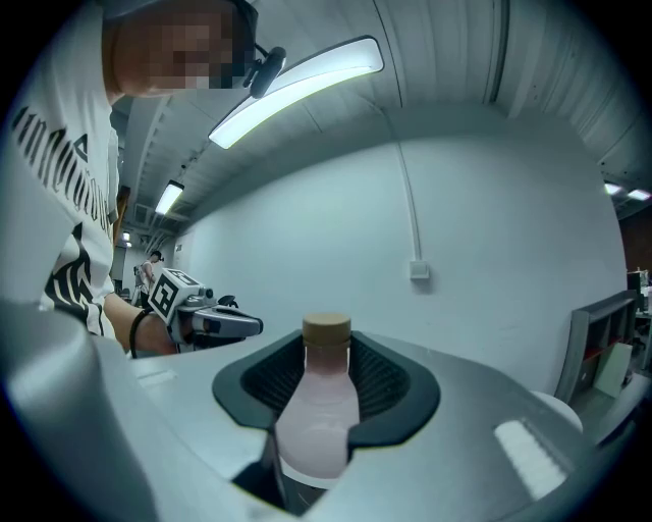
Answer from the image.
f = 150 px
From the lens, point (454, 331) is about 23 in away.
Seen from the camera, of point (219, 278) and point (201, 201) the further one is point (201, 201).
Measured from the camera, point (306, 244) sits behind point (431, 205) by 12 in.
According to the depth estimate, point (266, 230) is 48 in from the camera.
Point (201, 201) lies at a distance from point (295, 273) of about 102 in.
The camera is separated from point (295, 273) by 40 in.
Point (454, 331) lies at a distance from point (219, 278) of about 79 in.
